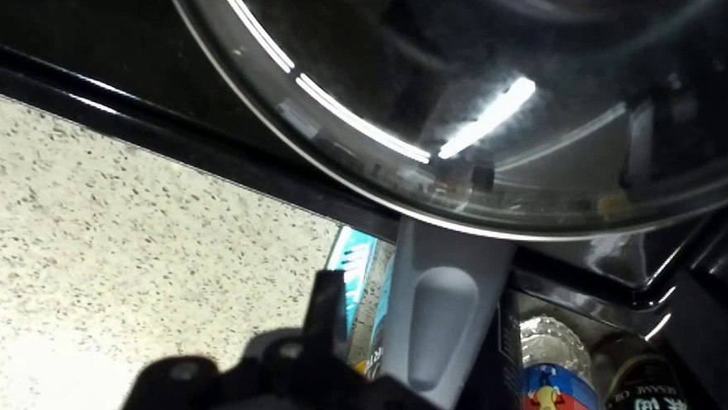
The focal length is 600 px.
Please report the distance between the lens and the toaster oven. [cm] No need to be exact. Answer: Not in the image.
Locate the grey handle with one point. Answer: 440,316
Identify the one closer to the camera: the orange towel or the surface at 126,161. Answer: No orange towel in this image.
